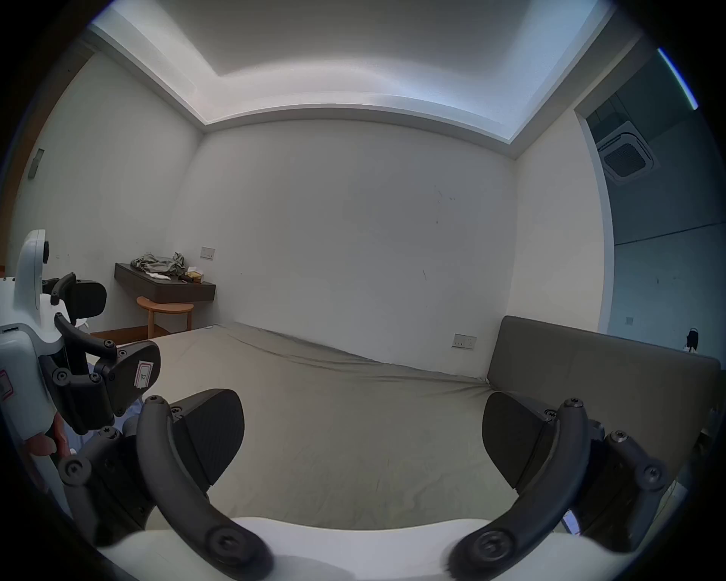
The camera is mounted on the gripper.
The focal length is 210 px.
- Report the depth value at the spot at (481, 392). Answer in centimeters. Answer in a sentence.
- The camera is separated from the spot at (481, 392) by 110.4 centimeters.
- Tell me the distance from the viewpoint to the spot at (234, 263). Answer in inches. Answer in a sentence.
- The camera is separated from the spot at (234, 263) by 60.3 inches.
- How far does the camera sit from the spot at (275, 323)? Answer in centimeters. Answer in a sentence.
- The spot at (275, 323) sits 150.3 centimeters from the camera.
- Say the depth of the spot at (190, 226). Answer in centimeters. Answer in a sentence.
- The spot at (190, 226) sits 156.9 centimeters from the camera.
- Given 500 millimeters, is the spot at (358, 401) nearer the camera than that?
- no
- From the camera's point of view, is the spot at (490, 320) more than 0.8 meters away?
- yes
